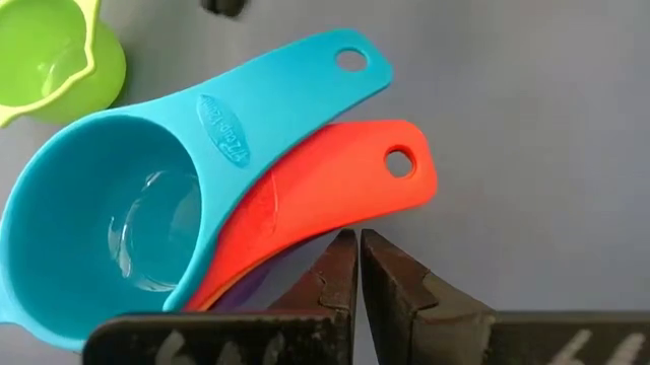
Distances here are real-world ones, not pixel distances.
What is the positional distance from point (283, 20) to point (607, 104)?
0.495 ft

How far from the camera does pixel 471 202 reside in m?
0.137

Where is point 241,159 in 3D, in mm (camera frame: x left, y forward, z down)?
(20, 76, -6)

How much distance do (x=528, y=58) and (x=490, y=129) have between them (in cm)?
3.6

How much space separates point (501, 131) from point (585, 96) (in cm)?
3.7

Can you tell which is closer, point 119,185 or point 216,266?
point 216,266

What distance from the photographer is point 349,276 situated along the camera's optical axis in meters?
0.071

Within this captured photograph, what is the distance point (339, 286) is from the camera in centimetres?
6.7

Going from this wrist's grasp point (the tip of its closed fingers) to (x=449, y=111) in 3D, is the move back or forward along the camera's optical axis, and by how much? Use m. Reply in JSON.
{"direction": "forward", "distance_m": 0.035}

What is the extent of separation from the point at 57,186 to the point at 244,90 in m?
0.062

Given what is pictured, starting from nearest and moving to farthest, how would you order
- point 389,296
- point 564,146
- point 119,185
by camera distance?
point 389,296 < point 119,185 < point 564,146

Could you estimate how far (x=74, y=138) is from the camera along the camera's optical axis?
87 mm

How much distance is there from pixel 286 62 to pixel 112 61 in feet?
0.428

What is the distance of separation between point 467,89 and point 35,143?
227 millimetres

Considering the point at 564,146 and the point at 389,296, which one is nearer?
the point at 389,296

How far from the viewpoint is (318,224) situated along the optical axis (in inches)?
3.19

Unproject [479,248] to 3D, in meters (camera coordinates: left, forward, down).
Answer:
(-0.062, 0.133, 0.026)

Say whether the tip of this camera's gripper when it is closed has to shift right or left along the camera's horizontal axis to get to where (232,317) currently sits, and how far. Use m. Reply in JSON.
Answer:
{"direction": "left", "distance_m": 0.020}

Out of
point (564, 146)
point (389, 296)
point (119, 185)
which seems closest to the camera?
point (389, 296)

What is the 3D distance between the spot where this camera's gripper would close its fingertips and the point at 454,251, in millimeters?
49

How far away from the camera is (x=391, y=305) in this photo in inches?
2.70

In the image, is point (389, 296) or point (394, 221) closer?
point (389, 296)

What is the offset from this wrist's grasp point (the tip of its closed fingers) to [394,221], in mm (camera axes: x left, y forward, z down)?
(-18, 31, -4)

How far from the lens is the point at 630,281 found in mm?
124

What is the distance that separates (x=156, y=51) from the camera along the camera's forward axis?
17.6cm

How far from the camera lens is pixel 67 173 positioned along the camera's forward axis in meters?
0.093

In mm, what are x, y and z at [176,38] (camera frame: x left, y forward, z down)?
(82, 175, -80)
